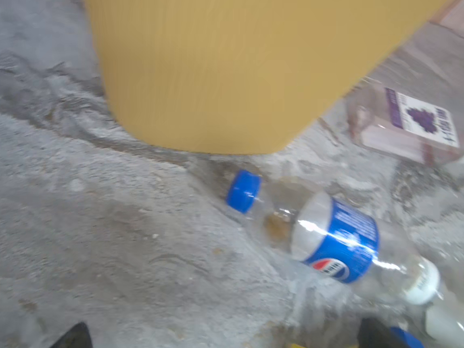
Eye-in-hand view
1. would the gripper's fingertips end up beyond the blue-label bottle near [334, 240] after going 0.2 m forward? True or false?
True
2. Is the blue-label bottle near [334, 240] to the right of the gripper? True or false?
True
